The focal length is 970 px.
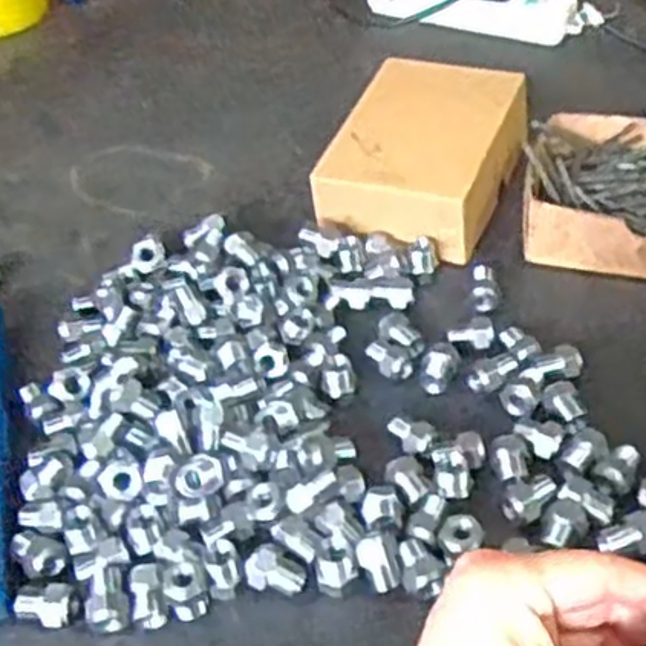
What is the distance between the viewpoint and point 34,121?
91.8 centimetres

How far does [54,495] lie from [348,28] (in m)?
0.60

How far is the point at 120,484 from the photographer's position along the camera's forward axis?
0.53 meters

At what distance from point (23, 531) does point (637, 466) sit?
0.34 m

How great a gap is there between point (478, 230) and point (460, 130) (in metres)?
0.08

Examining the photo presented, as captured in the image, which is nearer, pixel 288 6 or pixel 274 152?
pixel 274 152

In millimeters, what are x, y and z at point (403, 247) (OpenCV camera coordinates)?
(58, -54, 696)

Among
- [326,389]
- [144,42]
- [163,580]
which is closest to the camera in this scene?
[163,580]

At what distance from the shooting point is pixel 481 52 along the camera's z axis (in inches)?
37.39

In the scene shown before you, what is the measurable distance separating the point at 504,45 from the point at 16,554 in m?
0.67

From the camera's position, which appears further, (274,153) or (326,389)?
(274,153)

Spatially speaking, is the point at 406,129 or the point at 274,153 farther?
the point at 274,153

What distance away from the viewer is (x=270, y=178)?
80.7 centimetres

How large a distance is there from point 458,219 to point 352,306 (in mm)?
96

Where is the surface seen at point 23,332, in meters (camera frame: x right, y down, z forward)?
(-0.211, 0.007, 0.690)

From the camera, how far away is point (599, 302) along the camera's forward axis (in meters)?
0.67

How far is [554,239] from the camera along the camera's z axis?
0.67m

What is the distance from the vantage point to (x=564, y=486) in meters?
0.53

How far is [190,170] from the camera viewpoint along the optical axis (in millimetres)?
828

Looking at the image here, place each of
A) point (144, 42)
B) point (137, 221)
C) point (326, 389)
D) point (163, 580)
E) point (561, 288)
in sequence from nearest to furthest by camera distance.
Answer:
point (163, 580) < point (326, 389) < point (561, 288) < point (137, 221) < point (144, 42)

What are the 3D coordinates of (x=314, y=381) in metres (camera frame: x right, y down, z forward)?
(-0.005, 0.037, 0.609)

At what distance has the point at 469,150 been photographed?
70.6 centimetres

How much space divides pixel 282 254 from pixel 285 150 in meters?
0.17
